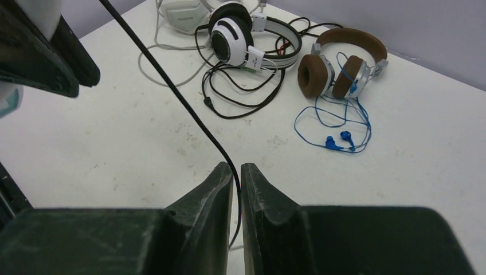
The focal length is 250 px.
In this frame rotated by 180 degrees, is the brown headset near (316,70) to the right or left of the black-and-white headset near (230,27)?
left
Someone meant to say 'the right one' of the brown headset near (316,70) and the black-and-white headset near (230,27), as the camera sees them, but said 'the left one' by mistake. Which did they intend, the black-and-white headset near (230,27) or the brown headset near (316,70)?
the brown headset
If a waterline drawn on the image rose steadily from its bottom edge, which of the brown headset near (316,70) or the black-and-white headset near (230,27) would it reach first?
the brown headset
